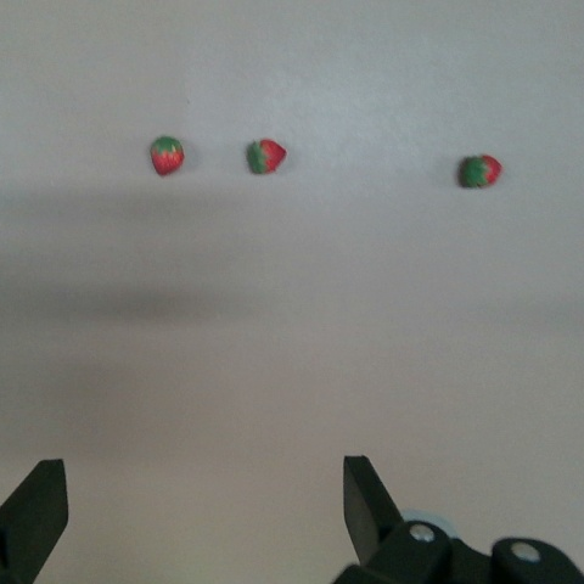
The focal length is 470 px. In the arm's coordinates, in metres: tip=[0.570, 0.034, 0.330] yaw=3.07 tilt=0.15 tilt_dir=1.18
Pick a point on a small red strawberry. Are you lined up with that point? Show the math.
Small red strawberry: pixel (481, 170)
Where the gripper would land: (238, 267)
Error right in the picture ≈ 0.228 m
Error up in the picture ≈ 0.096 m
Picture right, in the arm's axes = (cos(yaw), sin(yaw)) = (cos(3.07), sin(3.07)) = (-0.997, 0.072)
Picture up, in the arm's axes = (-sin(yaw), cos(yaw)) = (-0.072, -0.997)
Move = error right × picture right + error up × picture up = 0.228 × (-0.997, 0.072) + 0.096 × (-0.072, -0.997) = (-0.234, -0.079) m
New position = tip + move = (0.570, 0.034) + (-0.234, -0.079) = (0.336, -0.045) m
Distance to move = √((-0.234)² + (-0.079)²) = 0.247 m
Lined up (within 0.02 m)? 0.247 ≥ 0.02, so no
